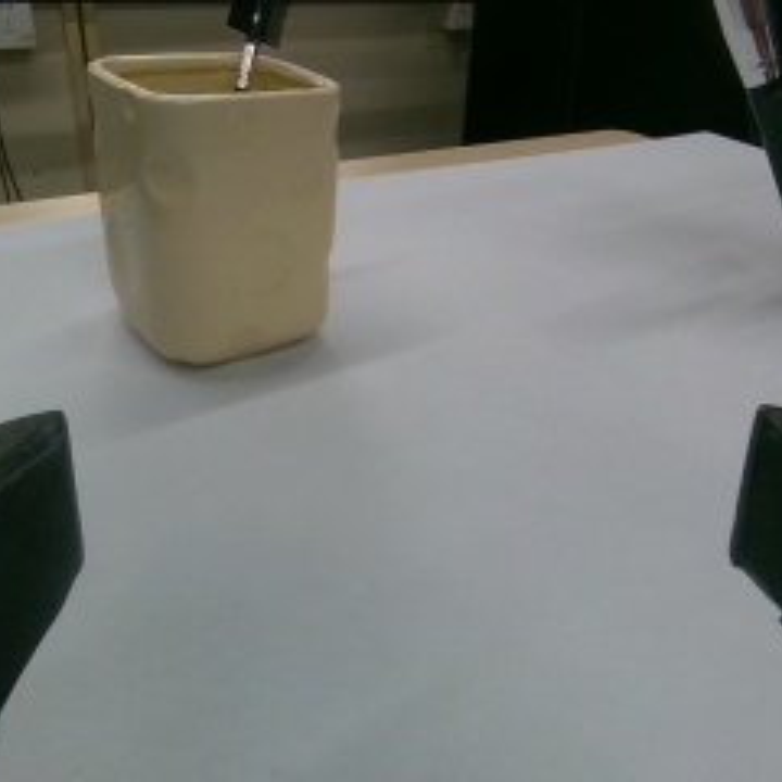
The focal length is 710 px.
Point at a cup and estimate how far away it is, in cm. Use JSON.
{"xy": [216, 154], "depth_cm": 24.5}
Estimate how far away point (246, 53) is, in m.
0.305
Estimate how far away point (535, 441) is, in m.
0.271
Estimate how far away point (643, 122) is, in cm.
137.9
